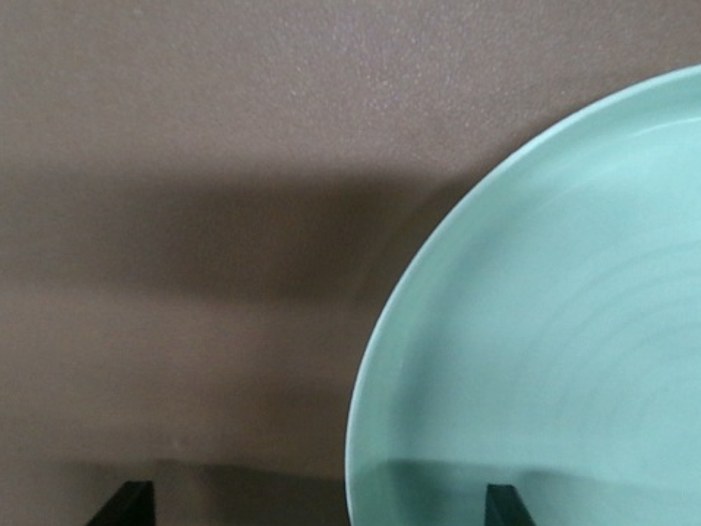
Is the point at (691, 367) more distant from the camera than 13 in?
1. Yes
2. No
2
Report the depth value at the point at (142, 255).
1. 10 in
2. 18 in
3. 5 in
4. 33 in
3
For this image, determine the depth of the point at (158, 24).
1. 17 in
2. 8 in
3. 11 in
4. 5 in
4
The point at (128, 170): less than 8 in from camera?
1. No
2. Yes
2
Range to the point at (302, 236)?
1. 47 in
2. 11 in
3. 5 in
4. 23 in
3
